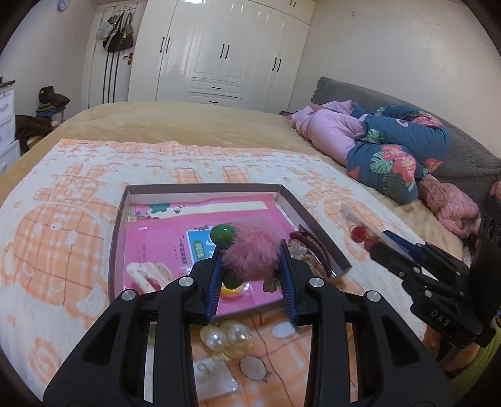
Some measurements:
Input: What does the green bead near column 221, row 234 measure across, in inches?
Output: Probably around 0.6in.
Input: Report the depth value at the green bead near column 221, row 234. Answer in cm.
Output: 9.8cm or so.
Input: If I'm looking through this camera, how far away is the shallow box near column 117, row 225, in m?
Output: About 0.206m from the camera.
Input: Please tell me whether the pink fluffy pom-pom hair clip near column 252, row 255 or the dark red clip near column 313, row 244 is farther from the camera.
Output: The dark red clip, it's more distant.
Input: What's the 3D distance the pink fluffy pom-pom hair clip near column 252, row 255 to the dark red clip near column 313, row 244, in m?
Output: My estimate is 0.217m.
